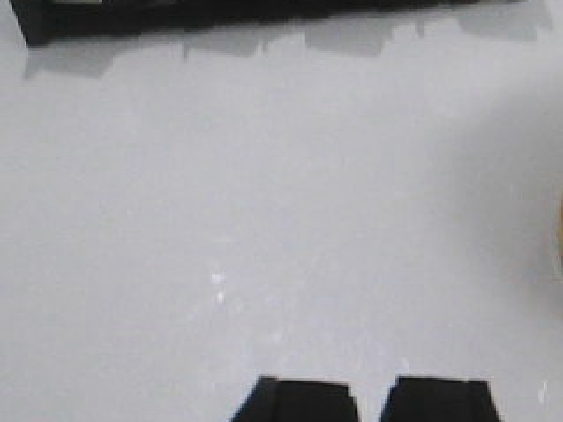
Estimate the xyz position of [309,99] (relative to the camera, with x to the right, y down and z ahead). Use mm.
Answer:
(21, -81, 636)

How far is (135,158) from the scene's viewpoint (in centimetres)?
61.4

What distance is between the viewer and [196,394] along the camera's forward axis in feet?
1.530

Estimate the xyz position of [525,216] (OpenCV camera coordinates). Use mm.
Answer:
(151, 3, 526)

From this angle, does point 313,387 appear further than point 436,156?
No

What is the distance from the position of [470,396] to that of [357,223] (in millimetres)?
432

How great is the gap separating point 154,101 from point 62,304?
192 mm

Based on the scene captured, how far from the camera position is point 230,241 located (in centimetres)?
54.3

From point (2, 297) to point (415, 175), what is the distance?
0.872 feet

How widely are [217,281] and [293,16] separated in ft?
0.905

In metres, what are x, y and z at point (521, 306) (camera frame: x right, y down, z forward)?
(0.135, 0.054, 0.477)

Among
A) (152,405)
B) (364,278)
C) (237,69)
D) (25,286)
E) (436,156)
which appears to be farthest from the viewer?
(237,69)

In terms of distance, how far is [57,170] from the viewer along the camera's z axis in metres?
0.615

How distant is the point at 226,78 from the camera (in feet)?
2.181

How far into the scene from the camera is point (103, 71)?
69.1cm

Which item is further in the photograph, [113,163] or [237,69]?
[237,69]

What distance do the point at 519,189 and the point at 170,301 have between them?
0.750ft

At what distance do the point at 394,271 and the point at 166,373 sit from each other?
5.62 inches

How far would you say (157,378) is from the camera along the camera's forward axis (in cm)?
47.7

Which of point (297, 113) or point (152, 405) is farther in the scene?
point (297, 113)

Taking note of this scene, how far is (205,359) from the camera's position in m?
0.481

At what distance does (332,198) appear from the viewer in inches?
22.03

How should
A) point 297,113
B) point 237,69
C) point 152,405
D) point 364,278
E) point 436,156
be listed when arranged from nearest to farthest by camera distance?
point 152,405 < point 364,278 < point 436,156 < point 297,113 < point 237,69
